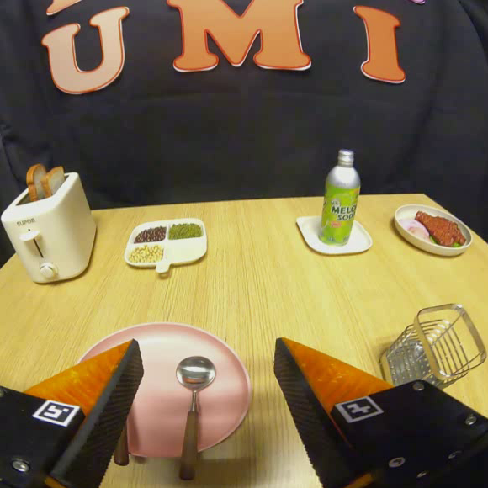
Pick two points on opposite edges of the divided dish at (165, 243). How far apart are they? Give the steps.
Real size: about 16.1 cm
Edges: (125, 250), (207, 243)
Apparent size = sqrt((207 - 125)^2 + (250 - 243)^2) = 82 px
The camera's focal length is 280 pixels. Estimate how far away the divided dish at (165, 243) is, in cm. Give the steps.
Distance = focal length * real size / apparent size = 280 * 16.1 / 82 = 55.0 cm
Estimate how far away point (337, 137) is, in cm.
68.0
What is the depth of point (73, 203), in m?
0.47
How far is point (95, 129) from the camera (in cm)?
73.6
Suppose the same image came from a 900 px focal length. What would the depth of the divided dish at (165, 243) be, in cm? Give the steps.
Distance = focal length * real size / apparent size = 900 * 16.1 / 82 = 176.7 cm
